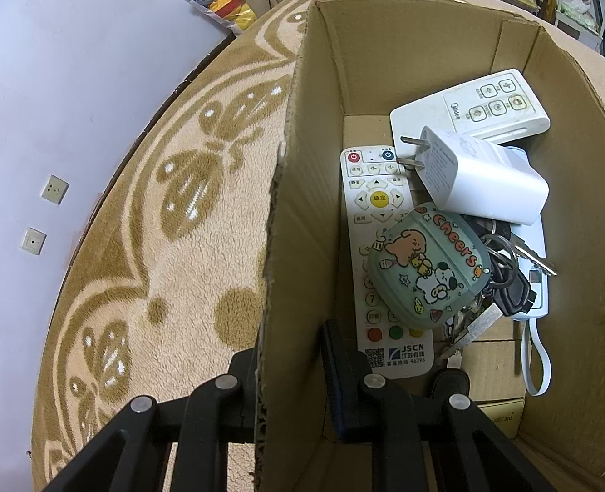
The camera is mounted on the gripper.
the spot at pixel (442, 259) camera range: 11 centimeters
the spot at pixel (369, 56) depth: 14 centimeters
the spot at pixel (244, 24) to the spot at pixel (353, 25) depth separation: 69 centimeters
camera range to the spot at pixel (255, 294): 19 centimeters
Euclidean the spot at pixel (442, 259)–the spot at pixel (369, 56): 13 centimeters
depth to the spot at pixel (423, 239): 12 centimeters
distance from camera to the spot at pixel (426, 294): 11 centimeters
